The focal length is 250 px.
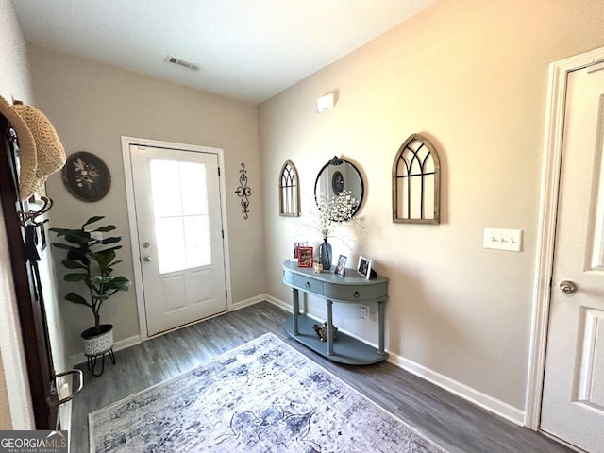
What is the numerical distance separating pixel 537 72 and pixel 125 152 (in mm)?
3198

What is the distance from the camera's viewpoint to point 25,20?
1.74 metres

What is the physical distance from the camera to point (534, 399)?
1.50 meters

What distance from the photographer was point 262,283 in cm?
361

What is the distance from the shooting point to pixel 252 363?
2209 millimetres

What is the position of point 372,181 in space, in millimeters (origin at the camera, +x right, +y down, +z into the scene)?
(619, -394, 2207)

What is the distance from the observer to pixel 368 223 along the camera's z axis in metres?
2.27

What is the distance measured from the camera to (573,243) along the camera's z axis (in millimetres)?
1341

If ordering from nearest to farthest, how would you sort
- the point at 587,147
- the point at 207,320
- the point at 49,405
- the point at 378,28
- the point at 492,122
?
the point at 49,405, the point at 587,147, the point at 492,122, the point at 378,28, the point at 207,320

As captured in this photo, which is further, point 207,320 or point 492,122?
point 207,320

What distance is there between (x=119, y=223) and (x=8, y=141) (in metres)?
1.91

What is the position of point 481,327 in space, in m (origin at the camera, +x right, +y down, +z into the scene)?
(1.20, 0.68, 1.67)

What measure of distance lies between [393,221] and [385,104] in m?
0.96

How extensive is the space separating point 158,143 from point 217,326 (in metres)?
2.10

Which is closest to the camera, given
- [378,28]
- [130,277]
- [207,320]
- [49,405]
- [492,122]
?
[49,405]

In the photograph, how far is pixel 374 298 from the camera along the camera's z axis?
2080mm

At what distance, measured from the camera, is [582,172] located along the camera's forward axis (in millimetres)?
1293

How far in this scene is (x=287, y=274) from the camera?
8.53ft

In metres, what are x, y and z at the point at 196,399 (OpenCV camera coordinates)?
(-0.77, 1.26, 1.83)

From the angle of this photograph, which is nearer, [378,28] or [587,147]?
[587,147]

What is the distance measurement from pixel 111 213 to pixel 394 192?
2601 mm

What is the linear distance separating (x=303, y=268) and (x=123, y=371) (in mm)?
1804

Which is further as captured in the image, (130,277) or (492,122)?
(130,277)
